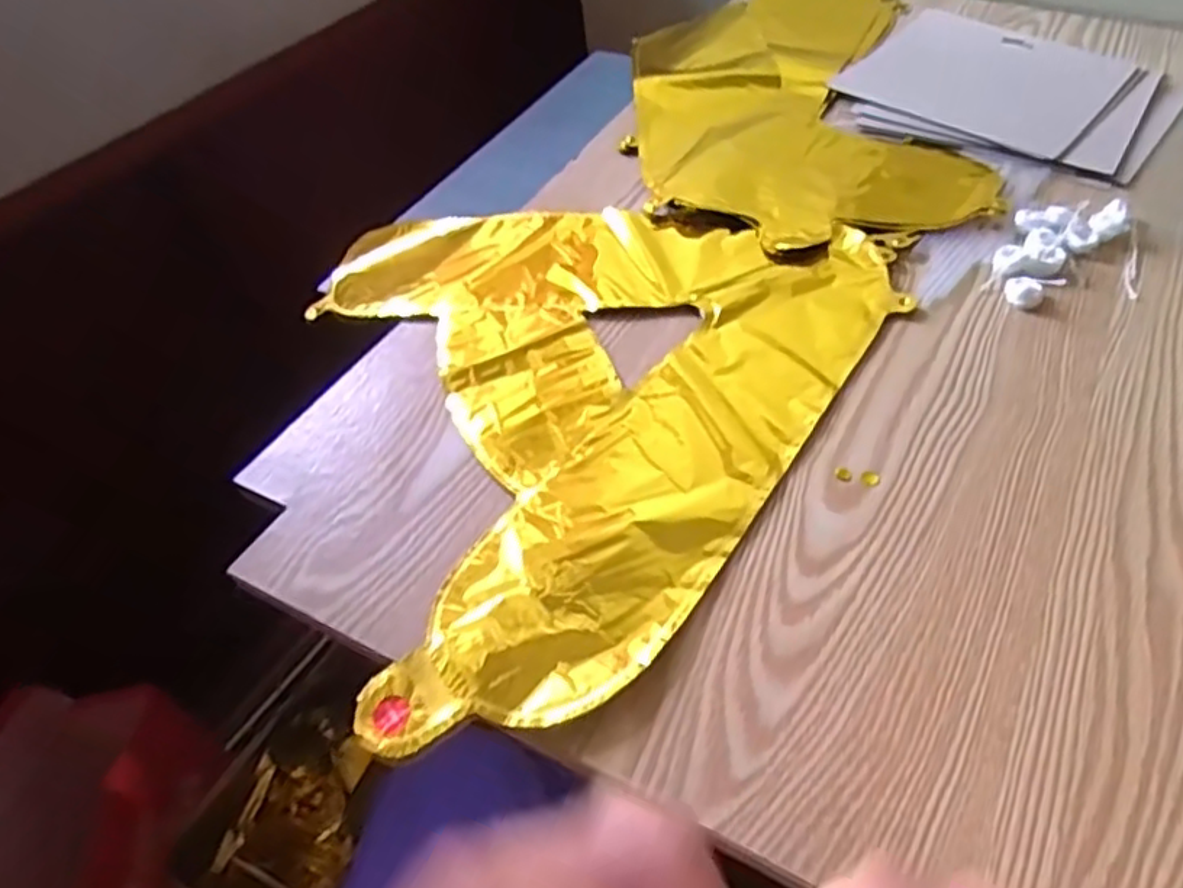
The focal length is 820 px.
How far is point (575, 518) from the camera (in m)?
0.479
